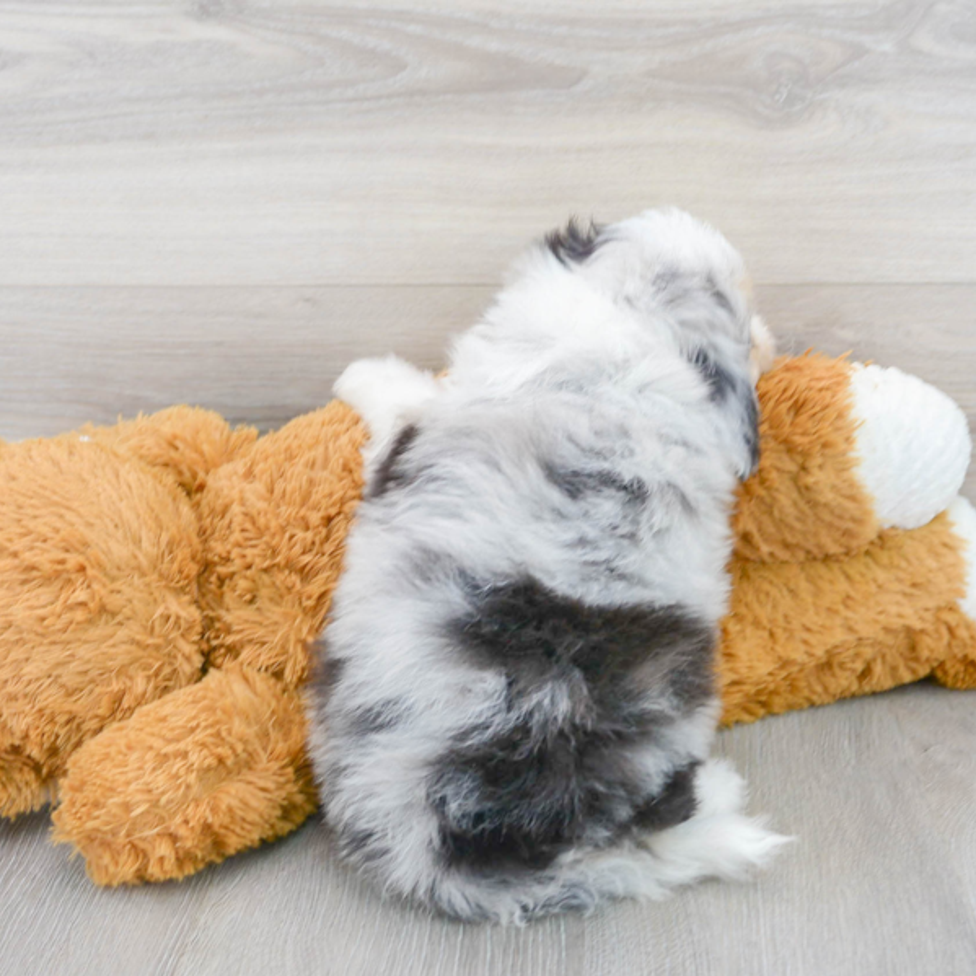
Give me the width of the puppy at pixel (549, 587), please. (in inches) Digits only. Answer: 5.3
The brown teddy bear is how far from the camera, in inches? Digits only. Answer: 22.1
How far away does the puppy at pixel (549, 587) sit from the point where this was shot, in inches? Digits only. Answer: 19.3
